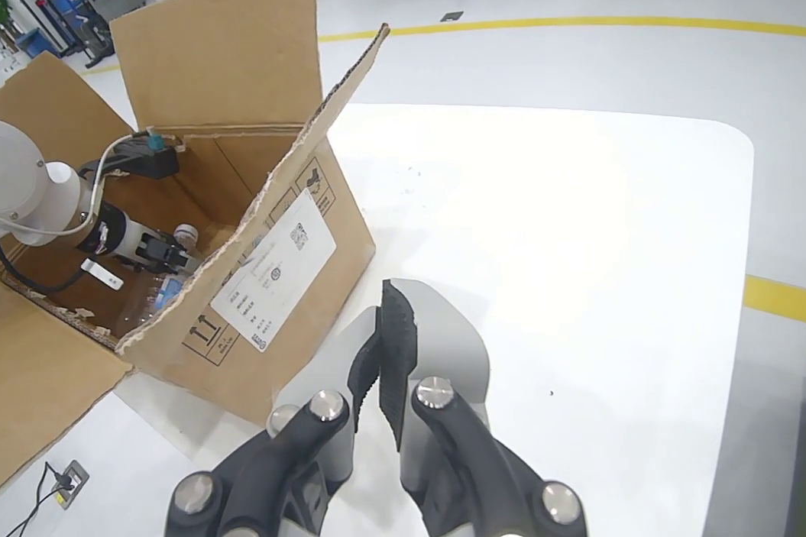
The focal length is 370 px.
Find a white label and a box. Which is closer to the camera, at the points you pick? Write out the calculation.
White label: at (264, 290), depth ≈ 28.1 cm
Box: at (220, 63), depth ≈ 32.7 cm
Depths: 28.1 < 32.7
Answer: white label
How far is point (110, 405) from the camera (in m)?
1.20
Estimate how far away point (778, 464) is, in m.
0.67
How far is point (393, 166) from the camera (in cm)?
51.6
